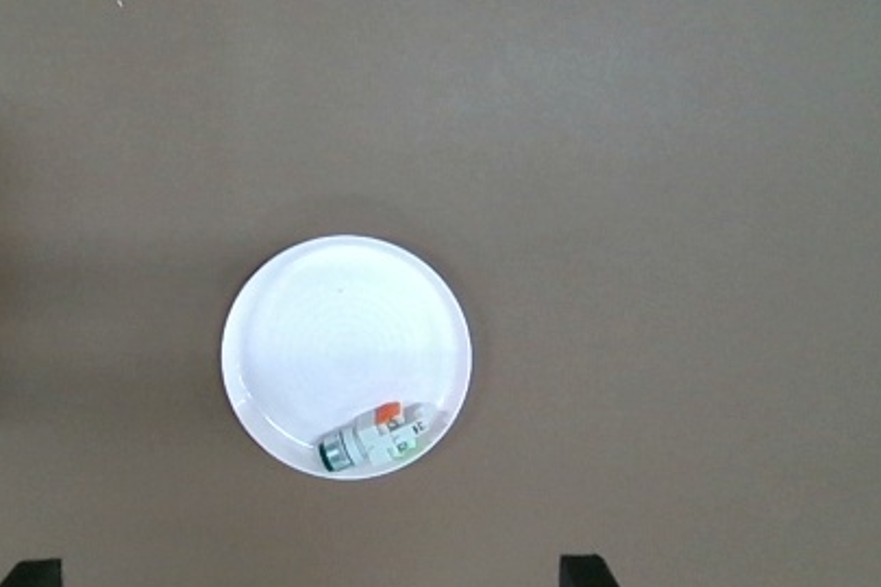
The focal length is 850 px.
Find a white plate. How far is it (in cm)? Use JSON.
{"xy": [346, 327], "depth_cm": 62.8}
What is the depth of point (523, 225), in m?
0.62
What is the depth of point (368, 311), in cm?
62.5
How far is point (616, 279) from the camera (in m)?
0.62
